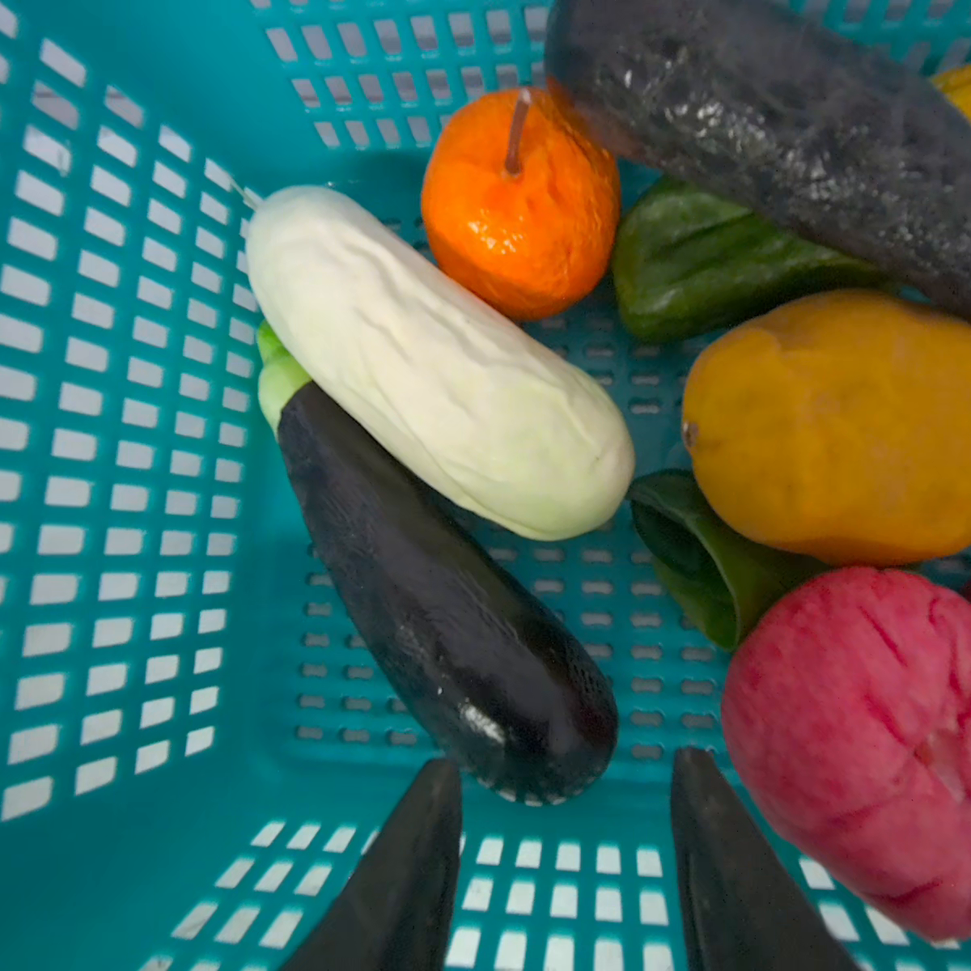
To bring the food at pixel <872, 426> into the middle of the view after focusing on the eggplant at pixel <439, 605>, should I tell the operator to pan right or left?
Right
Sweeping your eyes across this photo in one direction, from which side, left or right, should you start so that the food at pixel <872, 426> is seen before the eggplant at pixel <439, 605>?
Right
